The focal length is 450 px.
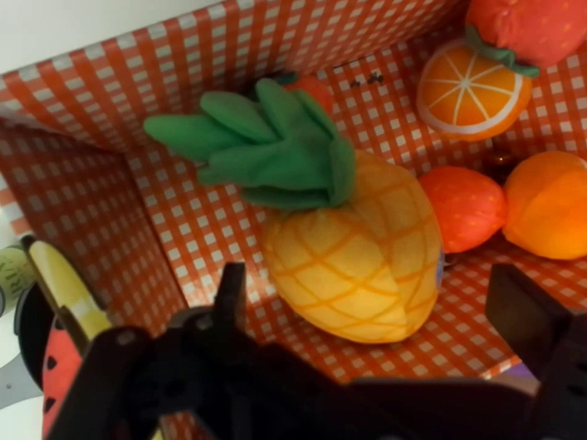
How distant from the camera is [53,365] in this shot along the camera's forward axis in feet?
0.850

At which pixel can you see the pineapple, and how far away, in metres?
(356,269), 0.179 metres

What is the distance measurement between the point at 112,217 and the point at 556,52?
207 mm

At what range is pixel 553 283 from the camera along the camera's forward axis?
232 mm

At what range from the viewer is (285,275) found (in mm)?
194

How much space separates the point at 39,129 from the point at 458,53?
7.94 inches

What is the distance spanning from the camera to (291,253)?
18.8 cm

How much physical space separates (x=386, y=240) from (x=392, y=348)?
0.253 ft

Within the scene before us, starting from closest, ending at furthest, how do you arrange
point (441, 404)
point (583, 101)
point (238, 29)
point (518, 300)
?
point (441, 404) → point (518, 300) → point (238, 29) → point (583, 101)

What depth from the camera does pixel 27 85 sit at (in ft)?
0.467

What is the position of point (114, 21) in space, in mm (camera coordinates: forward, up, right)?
(300, 134, -121)

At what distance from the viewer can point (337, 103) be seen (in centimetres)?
26.4

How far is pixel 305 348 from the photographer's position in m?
0.253

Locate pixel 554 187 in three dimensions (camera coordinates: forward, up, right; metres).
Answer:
(0.221, 0.015, 0.126)

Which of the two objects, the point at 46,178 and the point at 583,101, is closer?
the point at 46,178

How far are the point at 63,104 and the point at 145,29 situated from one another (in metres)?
0.042

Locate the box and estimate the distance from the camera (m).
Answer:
[69, 178], 0.185 m

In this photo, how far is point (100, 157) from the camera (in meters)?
0.219

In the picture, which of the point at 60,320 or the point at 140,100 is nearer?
the point at 60,320
